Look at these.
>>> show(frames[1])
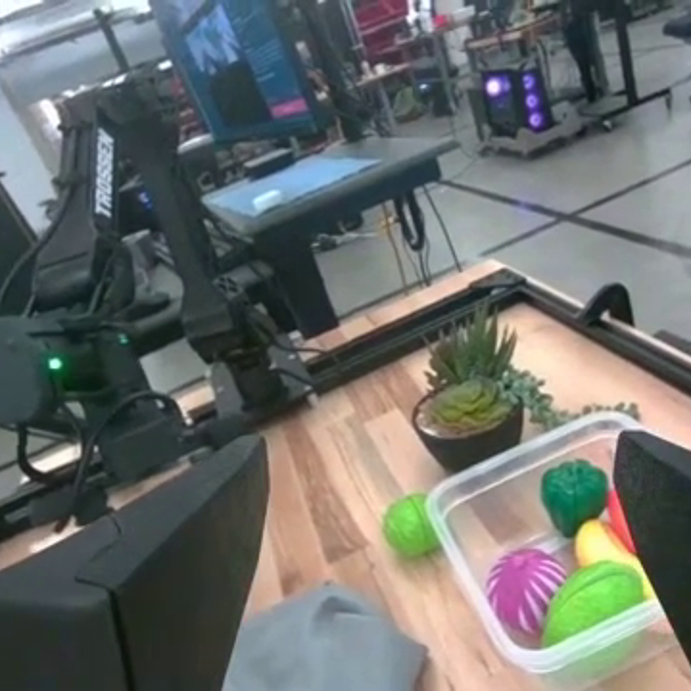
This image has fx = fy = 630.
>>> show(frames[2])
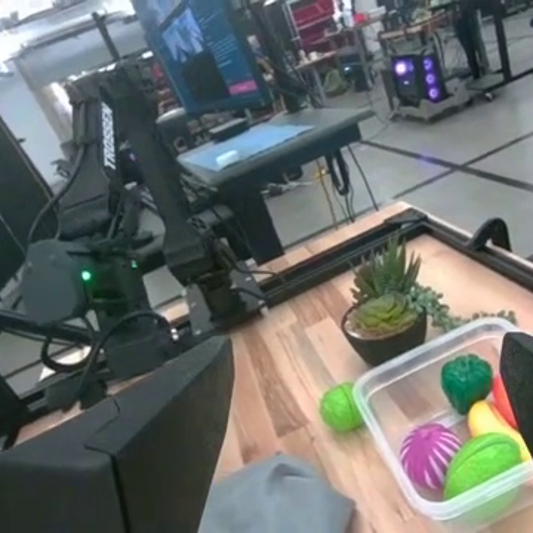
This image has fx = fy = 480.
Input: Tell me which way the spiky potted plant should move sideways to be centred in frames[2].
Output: left
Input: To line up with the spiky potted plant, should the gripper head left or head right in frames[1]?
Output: right
